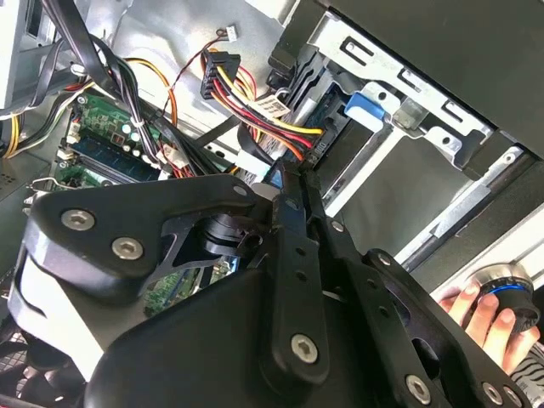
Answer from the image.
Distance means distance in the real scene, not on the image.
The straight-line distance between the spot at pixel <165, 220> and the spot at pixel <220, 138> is 239 mm.
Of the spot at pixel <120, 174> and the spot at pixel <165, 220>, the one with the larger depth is the spot at pixel <120, 174>.
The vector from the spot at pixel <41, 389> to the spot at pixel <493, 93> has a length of 401 mm.
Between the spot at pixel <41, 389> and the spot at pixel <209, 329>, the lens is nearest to the spot at pixel <209, 329>.
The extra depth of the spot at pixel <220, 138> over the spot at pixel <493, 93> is 193 mm.
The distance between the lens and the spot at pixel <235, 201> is 106 mm.
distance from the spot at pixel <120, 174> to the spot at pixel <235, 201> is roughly 217 mm
